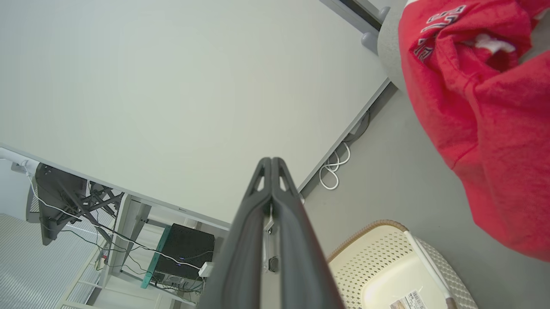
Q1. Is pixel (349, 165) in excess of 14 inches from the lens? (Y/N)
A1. Y.

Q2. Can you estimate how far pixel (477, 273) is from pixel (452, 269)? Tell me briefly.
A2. Somewhere around 1.7 inches.

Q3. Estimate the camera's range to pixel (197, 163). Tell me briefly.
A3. 33.5 inches from the camera.

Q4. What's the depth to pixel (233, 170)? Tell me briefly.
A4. 34.6 inches.

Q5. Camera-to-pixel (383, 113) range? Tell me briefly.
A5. About 30.6 inches from the camera.

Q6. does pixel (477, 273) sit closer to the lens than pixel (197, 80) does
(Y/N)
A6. Y.

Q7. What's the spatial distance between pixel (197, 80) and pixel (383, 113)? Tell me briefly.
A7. approx 26.4 inches

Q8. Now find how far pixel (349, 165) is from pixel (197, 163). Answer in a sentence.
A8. It's about 24.1 inches.

